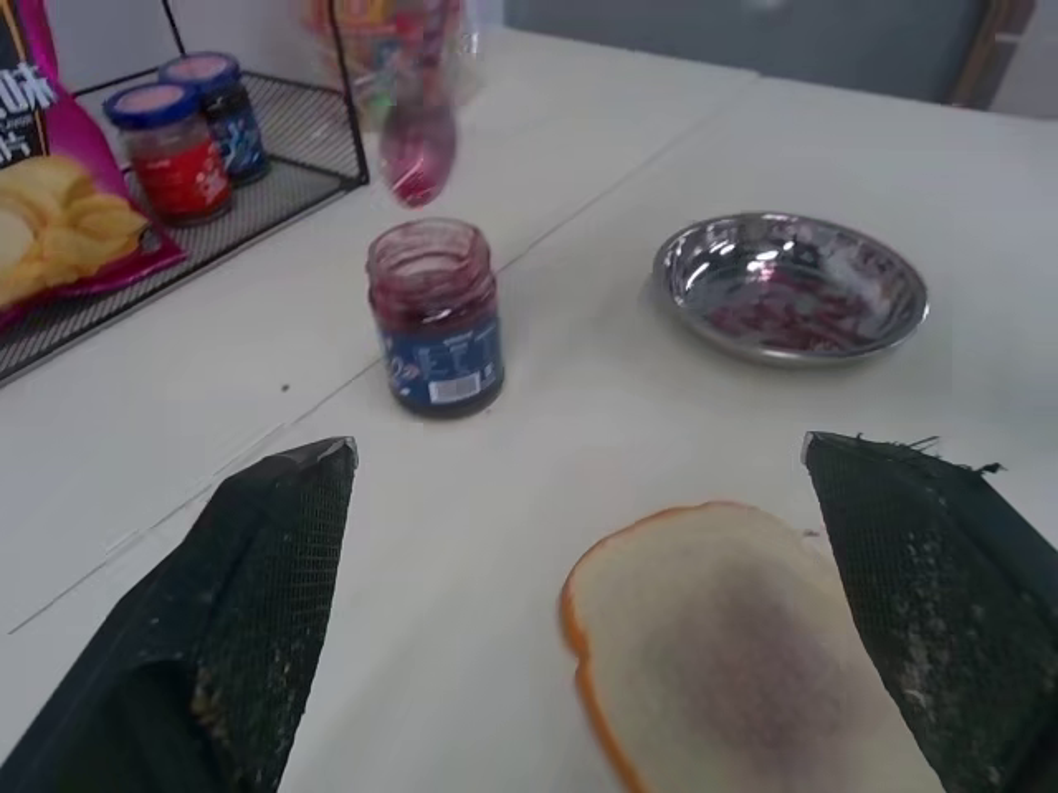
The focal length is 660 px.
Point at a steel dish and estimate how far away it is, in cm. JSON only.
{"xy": [792, 286], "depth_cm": 37.5}
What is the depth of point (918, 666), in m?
0.073
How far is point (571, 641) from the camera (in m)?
0.234
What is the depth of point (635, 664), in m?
0.221
